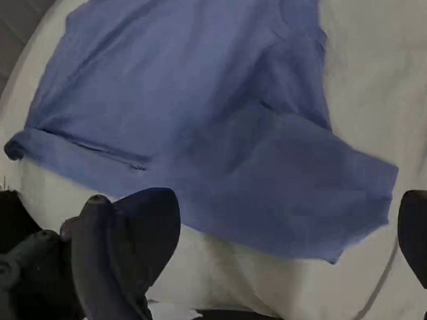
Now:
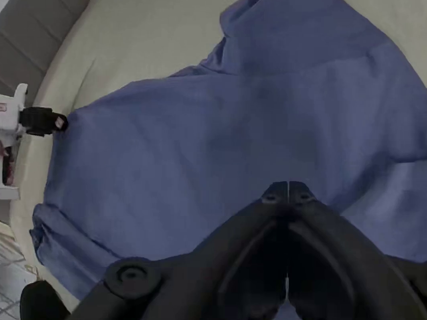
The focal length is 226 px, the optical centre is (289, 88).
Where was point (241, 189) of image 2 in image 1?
[200, 49]
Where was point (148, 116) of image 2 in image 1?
[144, 15]
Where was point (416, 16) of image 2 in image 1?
out of view
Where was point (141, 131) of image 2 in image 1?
[136, 24]
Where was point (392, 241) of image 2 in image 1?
[297, 82]
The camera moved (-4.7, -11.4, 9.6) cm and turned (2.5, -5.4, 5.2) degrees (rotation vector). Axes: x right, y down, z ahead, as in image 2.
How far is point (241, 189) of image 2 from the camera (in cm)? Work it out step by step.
Same point in image 1: (200, 49)
Lens distortion: too large to triangulate
Depth ≈ 17.9 cm
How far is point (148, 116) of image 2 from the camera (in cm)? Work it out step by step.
Same point in image 1: (144, 15)
Lens distortion: too large to triangulate
Depth ≈ 22.5 cm
